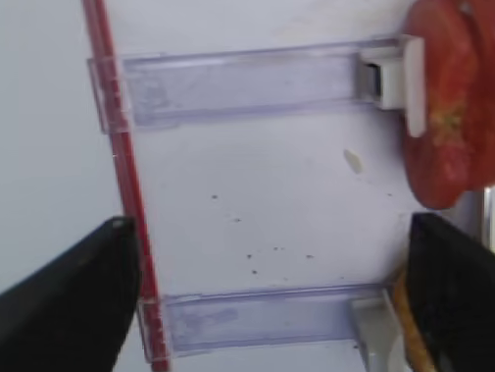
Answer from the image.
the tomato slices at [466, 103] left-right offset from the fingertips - 7.8 cm right
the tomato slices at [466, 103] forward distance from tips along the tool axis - 8.2 cm
